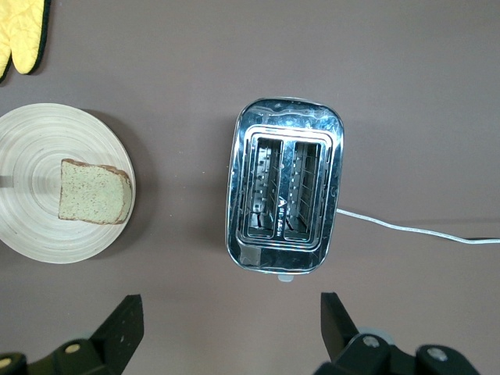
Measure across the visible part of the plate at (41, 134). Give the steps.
Actual span: about 29.6 cm
Edge pixels: (67, 106), (67, 262)
Apparent span = 262 - 106 = 156 px
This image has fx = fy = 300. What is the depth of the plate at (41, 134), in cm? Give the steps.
Distance from the camera = focal length * actual span / apparent span = 300 * 29.6 / 156 = 56.9 cm
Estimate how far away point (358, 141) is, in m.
0.589
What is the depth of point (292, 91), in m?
0.577
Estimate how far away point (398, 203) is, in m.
0.604
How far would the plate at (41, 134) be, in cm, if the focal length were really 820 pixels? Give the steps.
Distance from the camera = focal length * actual span / apparent span = 820 * 29.6 / 156 = 155.6 cm
